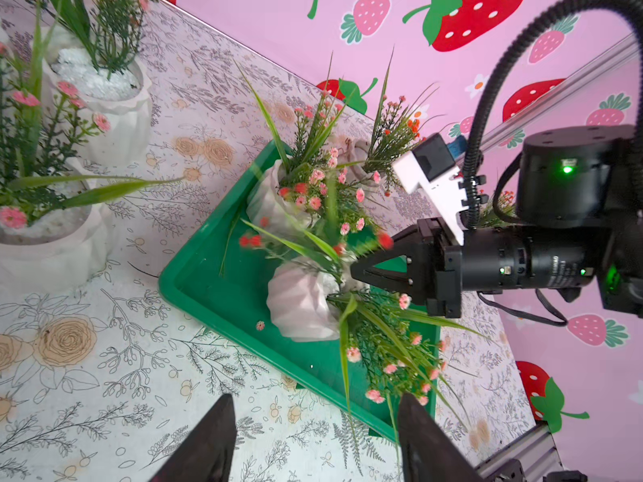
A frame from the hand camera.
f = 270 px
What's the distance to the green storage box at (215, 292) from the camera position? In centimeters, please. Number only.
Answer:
30.5
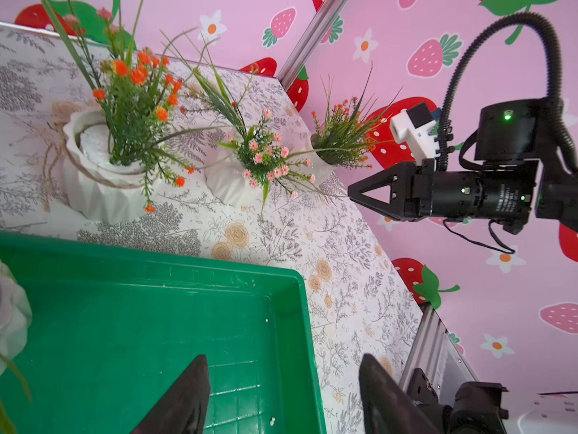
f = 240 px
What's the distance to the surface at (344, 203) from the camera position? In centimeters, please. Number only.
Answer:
59.2
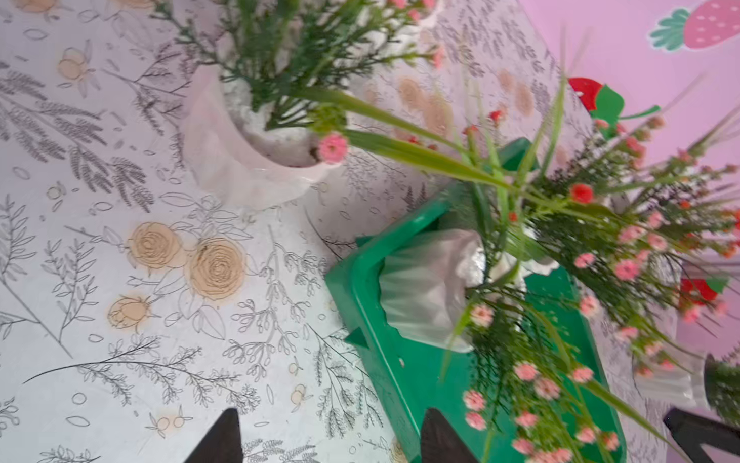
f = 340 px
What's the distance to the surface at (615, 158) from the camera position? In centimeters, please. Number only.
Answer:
27.8
